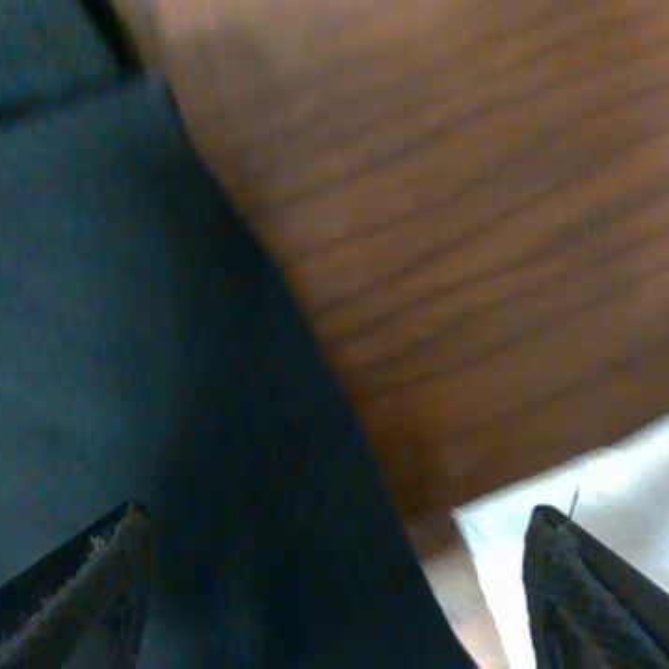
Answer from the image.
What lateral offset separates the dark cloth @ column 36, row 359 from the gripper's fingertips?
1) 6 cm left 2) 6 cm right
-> 1
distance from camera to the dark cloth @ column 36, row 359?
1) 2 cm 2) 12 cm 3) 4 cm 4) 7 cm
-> 2
